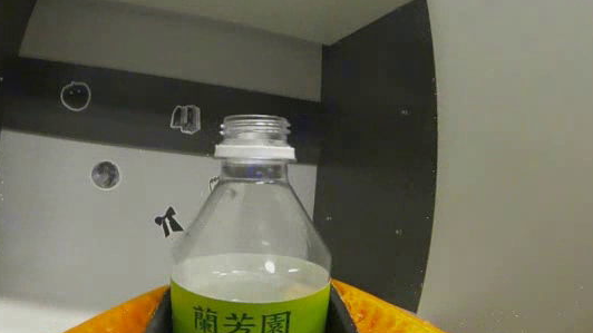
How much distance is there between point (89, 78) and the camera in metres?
0.410

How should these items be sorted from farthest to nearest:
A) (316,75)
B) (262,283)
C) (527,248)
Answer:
(316,75) → (527,248) → (262,283)

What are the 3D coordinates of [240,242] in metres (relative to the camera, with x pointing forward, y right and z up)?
(0.116, -0.018, -0.029)

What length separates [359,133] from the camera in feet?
1.610

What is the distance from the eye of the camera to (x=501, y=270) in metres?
0.271

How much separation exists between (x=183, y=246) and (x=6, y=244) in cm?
42.5

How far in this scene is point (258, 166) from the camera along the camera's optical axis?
0.125 metres

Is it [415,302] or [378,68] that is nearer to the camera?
[415,302]

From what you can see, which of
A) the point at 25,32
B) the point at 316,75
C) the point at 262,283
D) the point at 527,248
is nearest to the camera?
the point at 262,283

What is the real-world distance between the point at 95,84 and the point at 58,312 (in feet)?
1.081

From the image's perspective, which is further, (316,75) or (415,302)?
(316,75)

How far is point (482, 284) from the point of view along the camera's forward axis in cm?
28.6

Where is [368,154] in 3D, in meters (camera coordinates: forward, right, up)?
(0.469, 0.095, 0.017)

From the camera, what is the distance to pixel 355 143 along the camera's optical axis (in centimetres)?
49.8

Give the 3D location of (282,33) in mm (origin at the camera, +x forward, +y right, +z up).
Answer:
(534, -19, 236)

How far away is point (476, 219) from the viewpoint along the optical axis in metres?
0.305

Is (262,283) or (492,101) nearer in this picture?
(262,283)

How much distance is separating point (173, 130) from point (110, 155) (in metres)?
0.095

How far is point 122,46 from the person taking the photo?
16.79 inches

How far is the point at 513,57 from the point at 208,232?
1.003 ft

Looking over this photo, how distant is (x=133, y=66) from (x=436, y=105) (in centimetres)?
38.9

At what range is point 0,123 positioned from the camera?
346mm

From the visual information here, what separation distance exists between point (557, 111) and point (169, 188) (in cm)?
46.4
